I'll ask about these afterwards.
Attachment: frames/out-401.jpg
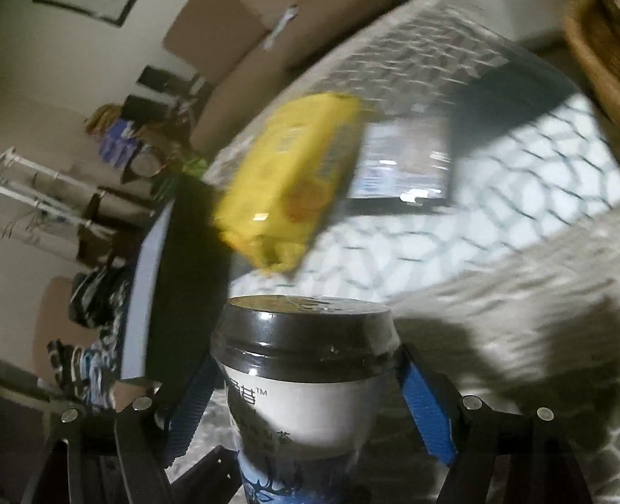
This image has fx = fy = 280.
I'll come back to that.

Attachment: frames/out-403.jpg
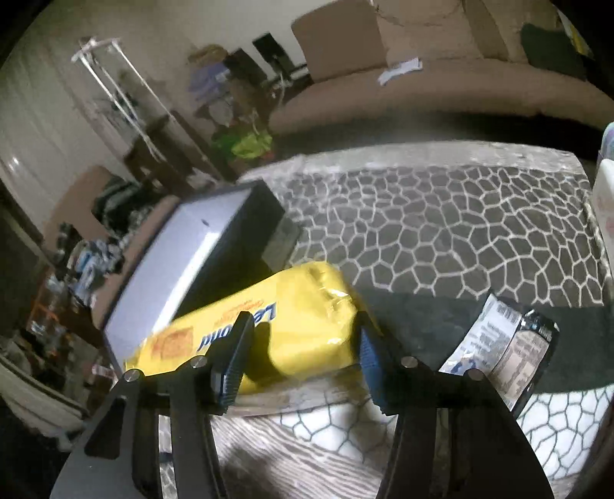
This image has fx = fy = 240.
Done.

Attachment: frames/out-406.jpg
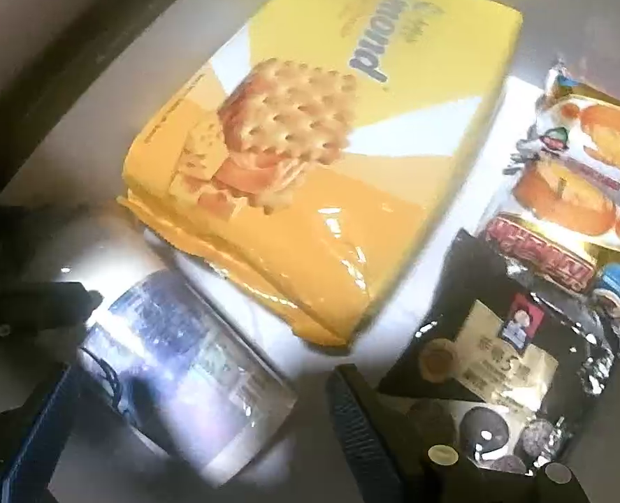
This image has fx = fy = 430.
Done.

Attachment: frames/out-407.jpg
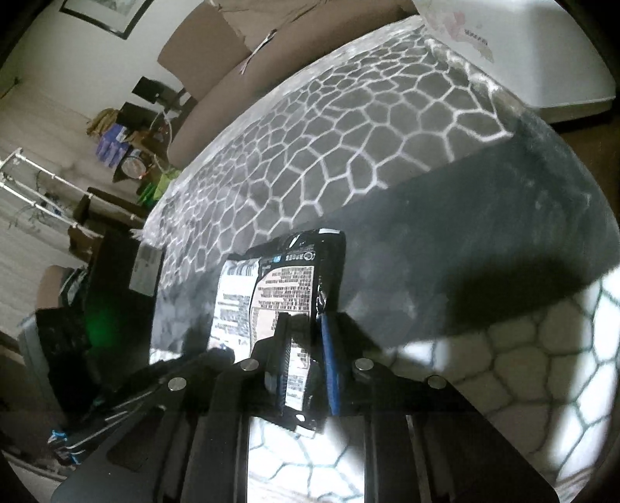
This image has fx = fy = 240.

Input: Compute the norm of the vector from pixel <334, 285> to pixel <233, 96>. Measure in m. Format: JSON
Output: {"result_m": 0.952}
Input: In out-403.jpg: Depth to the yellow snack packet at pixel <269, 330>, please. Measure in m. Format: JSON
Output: {"result_m": 0.115}
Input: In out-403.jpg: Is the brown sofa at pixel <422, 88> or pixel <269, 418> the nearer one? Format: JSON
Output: {"result": "pixel <269, 418>"}
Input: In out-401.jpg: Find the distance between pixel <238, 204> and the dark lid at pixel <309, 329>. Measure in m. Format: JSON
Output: {"result_m": 0.260}
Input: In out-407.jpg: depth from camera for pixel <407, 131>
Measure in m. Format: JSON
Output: {"result_m": 0.140}
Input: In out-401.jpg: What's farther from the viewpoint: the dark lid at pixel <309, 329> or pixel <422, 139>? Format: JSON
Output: {"result": "pixel <422, 139>"}
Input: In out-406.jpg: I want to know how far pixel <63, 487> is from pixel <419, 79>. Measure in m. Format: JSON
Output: {"result_m": 0.228}
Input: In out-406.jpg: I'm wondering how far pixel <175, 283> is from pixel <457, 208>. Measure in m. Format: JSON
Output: {"result_m": 0.156}
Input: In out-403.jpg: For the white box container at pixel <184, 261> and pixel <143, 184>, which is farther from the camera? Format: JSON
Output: {"result": "pixel <143, 184>"}
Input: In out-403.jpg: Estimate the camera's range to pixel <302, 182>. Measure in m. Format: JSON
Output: {"result_m": 0.484}
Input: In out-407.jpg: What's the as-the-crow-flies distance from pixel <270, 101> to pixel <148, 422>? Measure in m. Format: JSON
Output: {"result_m": 0.410}
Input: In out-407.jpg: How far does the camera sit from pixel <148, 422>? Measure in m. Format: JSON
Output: {"result_m": 0.047}
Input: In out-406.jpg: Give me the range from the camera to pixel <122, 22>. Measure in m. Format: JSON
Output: {"result_m": 0.181}
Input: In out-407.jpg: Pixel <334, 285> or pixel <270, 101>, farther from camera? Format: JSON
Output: {"result": "pixel <270, 101>"}
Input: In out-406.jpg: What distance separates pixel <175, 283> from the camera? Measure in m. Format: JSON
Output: {"result_m": 0.183}
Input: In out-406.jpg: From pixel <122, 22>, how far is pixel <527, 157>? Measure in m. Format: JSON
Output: {"result_m": 0.226}
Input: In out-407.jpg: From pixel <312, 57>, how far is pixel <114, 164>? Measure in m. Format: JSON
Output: {"result_m": 1.789}
